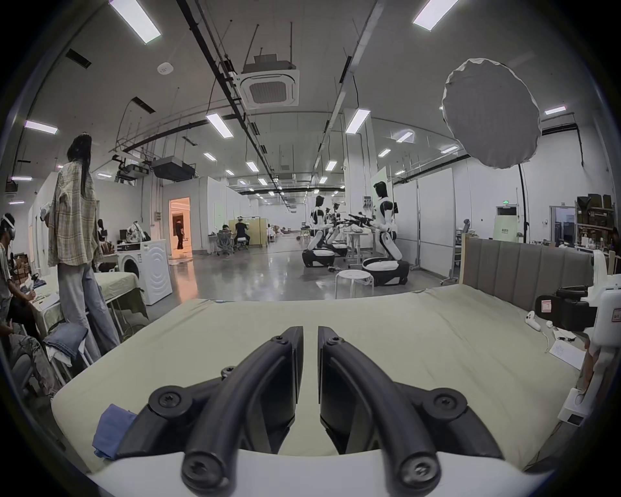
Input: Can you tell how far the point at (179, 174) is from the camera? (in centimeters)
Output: 546.5 centimeters
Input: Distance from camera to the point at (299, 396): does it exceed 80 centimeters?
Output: nope
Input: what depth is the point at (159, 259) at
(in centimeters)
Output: 205.7 centimeters
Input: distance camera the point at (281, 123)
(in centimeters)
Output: 616.4 centimeters
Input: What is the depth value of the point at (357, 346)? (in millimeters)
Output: 601 millimeters
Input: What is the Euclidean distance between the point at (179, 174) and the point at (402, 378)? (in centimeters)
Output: 800.3 centimeters
